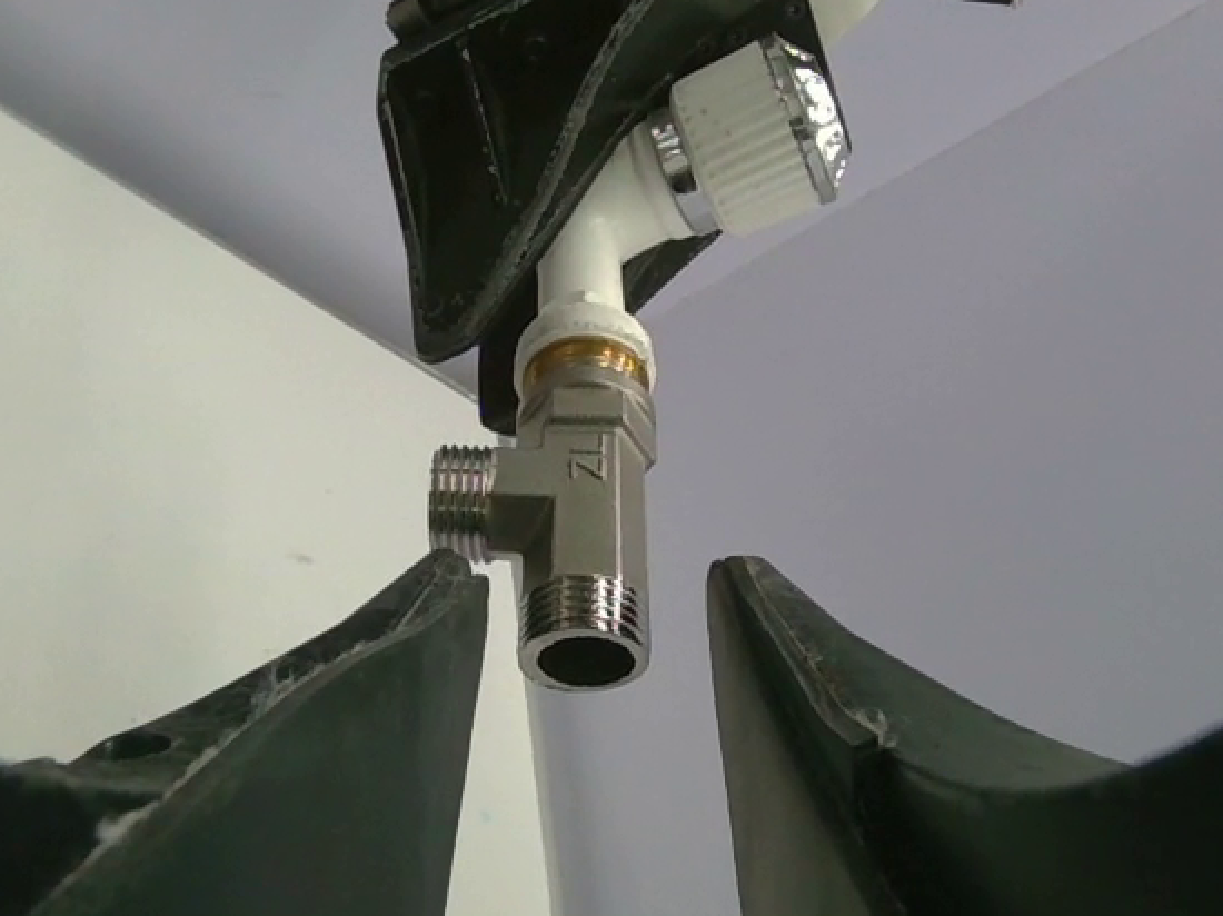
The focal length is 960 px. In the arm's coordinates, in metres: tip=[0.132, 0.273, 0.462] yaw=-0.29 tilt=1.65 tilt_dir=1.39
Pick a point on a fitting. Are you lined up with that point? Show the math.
Fitting: at (581, 501)
Going straight down, the gripper lands at: (568, 577)
Error right in the image ≈ -0.001 m
Error up in the image ≈ 0.016 m
Image right, in the arm's axes = (cos(yaw), sin(yaw)) = (cos(-0.29), sin(-0.29)) = (0.958, -0.286)
Image up, in the arm's axes = (-sin(yaw), cos(yaw)) = (0.286, 0.958)
Move = error right × image right + error up × image up = -0.001 × (0.958, -0.286) + 0.016 × (0.286, 0.958) = (0.004, 0.016) m
Target = tip + move = (0.132, 0.273) + (0.004, 0.016) = (0.136, 0.289) m
Length of the move = √(0.004² + 0.016²) = 0.016 m
Lined up (within 0.02 m)? 0.016 < 0.02, so yes
